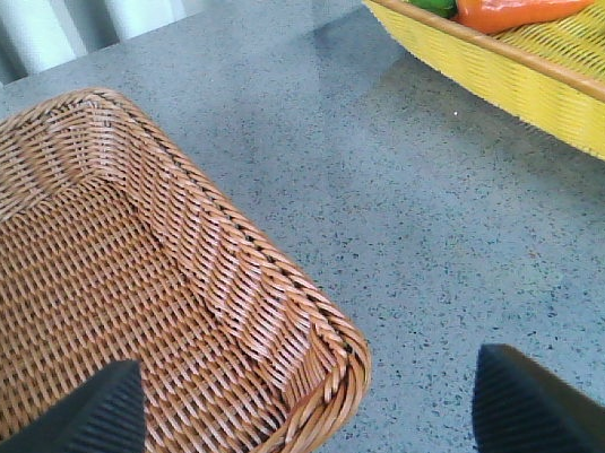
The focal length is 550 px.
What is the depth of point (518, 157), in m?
0.412
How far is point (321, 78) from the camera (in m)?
0.526
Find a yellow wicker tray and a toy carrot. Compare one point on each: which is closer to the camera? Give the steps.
Yellow wicker tray: pixel (569, 73), depth: about 35.0 cm
Toy carrot: pixel (489, 22), depth: about 50.6 cm
Depths: 35.0 < 50.6
Closer to the camera: yellow wicker tray
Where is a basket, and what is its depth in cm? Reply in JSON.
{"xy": [104, 253], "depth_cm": 37.9}
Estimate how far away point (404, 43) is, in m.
0.505
